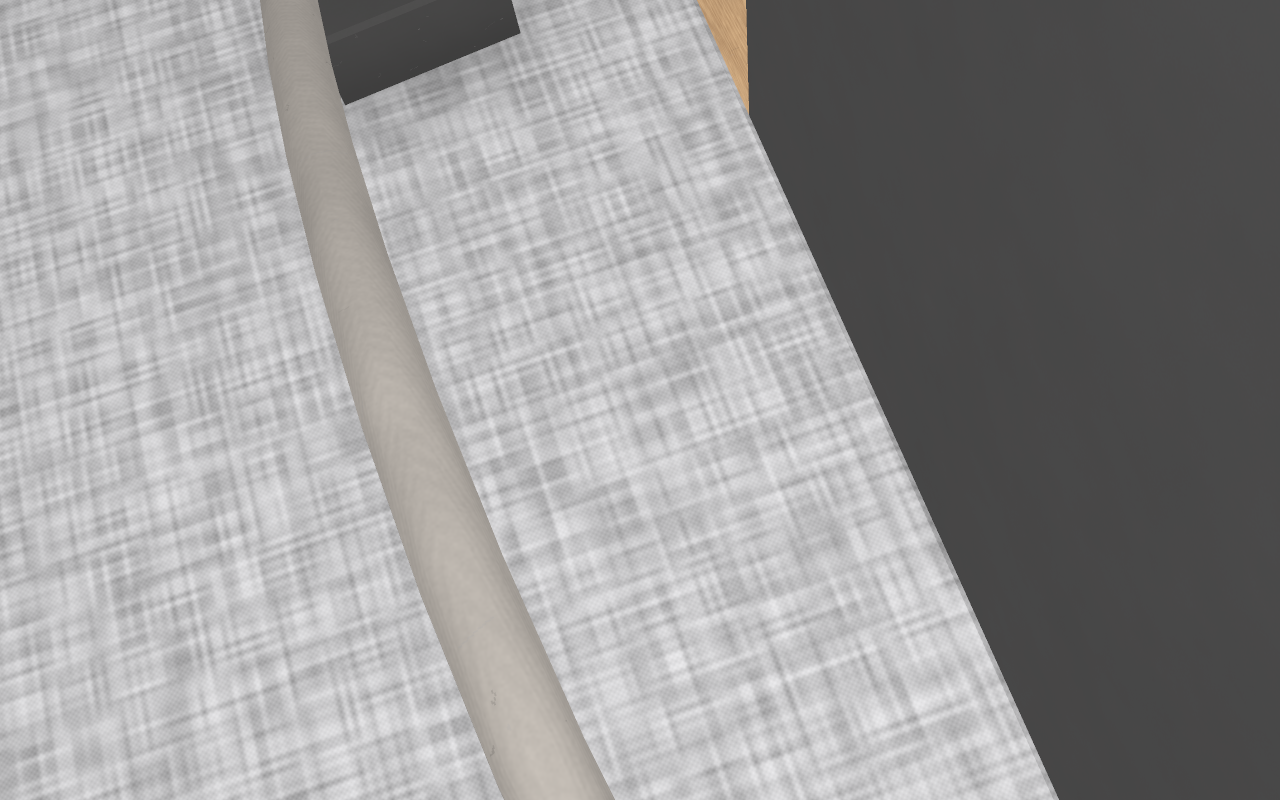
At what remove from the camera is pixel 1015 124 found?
17.95 inches

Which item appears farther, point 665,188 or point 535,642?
point 665,188

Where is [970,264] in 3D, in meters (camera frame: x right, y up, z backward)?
(0.143, 0.059, -0.554)

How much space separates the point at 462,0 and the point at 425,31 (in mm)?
19

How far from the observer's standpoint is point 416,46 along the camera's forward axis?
498mm

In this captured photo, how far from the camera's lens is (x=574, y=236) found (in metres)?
0.478

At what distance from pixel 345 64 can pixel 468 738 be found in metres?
0.257

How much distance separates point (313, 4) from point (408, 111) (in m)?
0.245

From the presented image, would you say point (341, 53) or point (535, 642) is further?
point (341, 53)

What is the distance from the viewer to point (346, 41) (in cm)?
48.1

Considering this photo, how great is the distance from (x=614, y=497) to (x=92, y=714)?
0.612 ft

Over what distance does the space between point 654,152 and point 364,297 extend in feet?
1.013

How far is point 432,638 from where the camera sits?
0.422 meters

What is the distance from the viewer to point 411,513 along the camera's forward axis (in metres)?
0.172

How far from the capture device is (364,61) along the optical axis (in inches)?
19.43

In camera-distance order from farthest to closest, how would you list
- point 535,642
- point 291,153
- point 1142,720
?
point 1142,720
point 291,153
point 535,642

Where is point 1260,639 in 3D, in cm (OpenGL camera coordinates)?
(19.6, -7.6, -40.4)

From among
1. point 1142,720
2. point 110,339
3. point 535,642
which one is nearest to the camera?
point 535,642

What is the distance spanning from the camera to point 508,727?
15.6 cm

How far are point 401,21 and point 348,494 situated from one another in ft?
0.592

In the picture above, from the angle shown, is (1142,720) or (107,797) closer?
(107,797)

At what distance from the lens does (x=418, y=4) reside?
481 mm

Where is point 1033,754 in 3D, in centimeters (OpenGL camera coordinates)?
(12.0, -10.8, -39.0)
